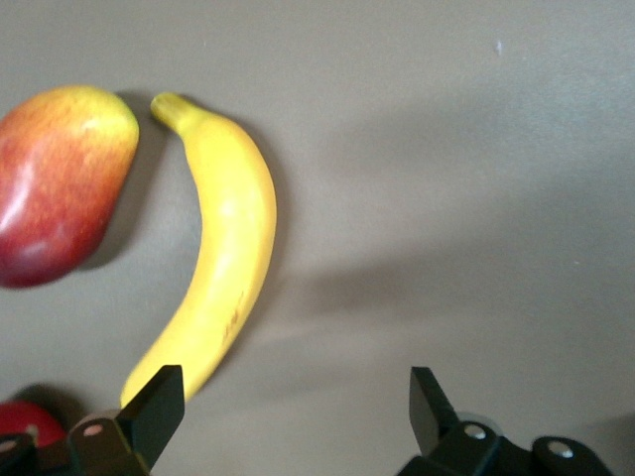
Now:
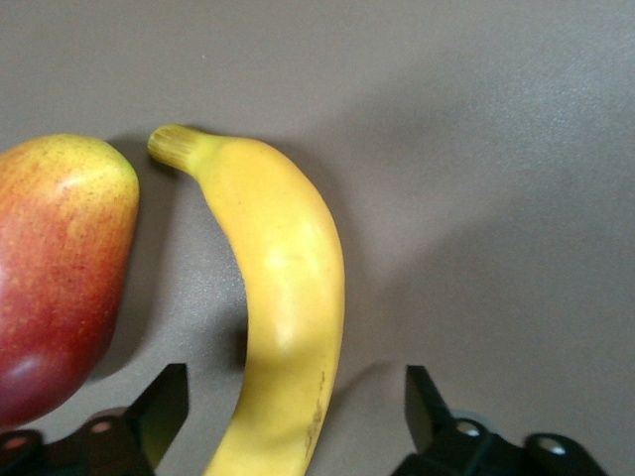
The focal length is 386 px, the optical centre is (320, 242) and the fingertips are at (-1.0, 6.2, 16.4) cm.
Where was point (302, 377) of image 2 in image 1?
[228, 291]
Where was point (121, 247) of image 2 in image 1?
[119, 177]
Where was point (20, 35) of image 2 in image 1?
out of view
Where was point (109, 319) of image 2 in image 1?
[102, 227]
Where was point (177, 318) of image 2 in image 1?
[151, 237]
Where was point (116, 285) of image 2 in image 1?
[111, 203]
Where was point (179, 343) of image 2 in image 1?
[150, 256]
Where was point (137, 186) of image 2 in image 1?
[137, 136]
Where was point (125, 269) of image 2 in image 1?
[119, 193]
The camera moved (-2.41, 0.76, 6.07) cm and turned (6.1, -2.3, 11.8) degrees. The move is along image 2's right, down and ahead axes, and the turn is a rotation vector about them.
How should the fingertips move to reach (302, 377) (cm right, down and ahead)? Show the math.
Match in image 1: (228, 291)
Lens distortion: small
Without the rotation = (228, 291) rotated by (-6.1, 2.3, -11.8) degrees = (259, 349)
Shift in x = 259 - 302 = -43 px
Pixels from centre = 259 - 320 = -61 px
Depth = (focal length * move right - pixels from centre * move ahead) / shift = (386 * (-2.41) - (-61) * 6.07) / (-43) = (-930.26 - (-370.27)) / (-43) = -559.99 / (-43) = 13.0 cm
Right of the camera = (x - centre x) * depth / focal length = (302 - 320) * 13.0 / 386 = -0.6 cm
Down from the camera = (y - centre y) * depth / focal length = (377 - 242) * 13.0 / 386 = 4.5 cm
Offset = (right, down, depth) - fingertips = (-0.6, 4.5, 13.0) - (-1.0, 6.2, 16.4) = (0.4, -1.7, -3.4) cm
Would closing now pinch that exact spot? no
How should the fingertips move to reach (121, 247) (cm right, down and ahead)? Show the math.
Match in image 1: (119, 177)
Lens distortion: small, but the shift is too small to rely on once the turn is undone
Depth by eye ≈ 14.9 cm
Right of the camera = (x - centre x) * depth / focal length = (121 - 320) * 14.9 / 386 = -7.7 cm
Down from the camera = (y - centre y) * depth / focal length = (247 - 242) * 14.9 / 386 = 0.2 cm
Offset = (right, down, depth) - fingertips = (-7.7, 0.2, 14.9) - (-1.0, 6.2, 16.4) = (-6.7, -6.0, -1.5) cm
Would closing now pinch that exact spot? no
